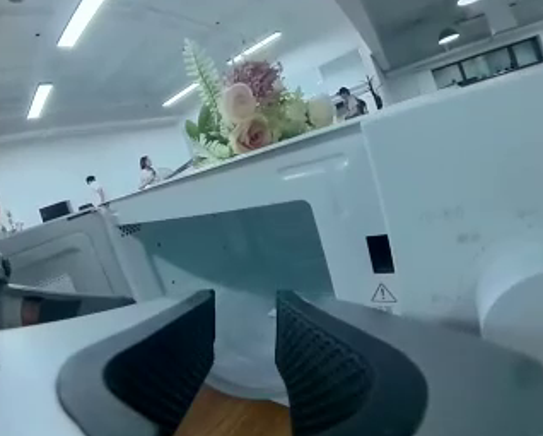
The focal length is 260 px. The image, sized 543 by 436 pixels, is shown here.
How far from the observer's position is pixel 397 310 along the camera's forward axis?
0.139m

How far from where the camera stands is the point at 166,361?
0.079 meters

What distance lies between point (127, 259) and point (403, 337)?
34.4cm

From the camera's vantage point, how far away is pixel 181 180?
0.198 meters

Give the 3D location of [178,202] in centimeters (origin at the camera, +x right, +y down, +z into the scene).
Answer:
(-7.9, -1.2, 21.1)

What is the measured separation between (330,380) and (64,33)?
3.189 m

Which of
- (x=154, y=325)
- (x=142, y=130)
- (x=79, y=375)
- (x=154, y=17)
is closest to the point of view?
(x=79, y=375)

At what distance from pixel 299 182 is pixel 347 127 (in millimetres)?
41

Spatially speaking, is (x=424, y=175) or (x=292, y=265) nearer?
(x=424, y=175)

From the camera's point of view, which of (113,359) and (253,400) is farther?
(253,400)

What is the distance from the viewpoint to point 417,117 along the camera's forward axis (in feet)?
0.243

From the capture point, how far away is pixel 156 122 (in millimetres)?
5042

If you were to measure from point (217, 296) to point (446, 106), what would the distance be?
1.399 feet

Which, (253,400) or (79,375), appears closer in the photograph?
(79,375)

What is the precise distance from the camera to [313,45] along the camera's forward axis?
4.056 meters

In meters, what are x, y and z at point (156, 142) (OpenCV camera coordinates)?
(-2.523, -1.589, 5.117)

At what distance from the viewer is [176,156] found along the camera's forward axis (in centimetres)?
525.5

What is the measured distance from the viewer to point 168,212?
0.225 meters

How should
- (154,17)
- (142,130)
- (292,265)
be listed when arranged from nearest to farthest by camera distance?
(292,265)
(154,17)
(142,130)

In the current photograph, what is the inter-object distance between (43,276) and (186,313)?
0.286 metres

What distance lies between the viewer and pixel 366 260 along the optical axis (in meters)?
0.140

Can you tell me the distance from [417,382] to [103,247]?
0.353 meters

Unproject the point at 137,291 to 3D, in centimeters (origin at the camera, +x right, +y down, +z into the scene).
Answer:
(-18.4, 10.9, 33.6)
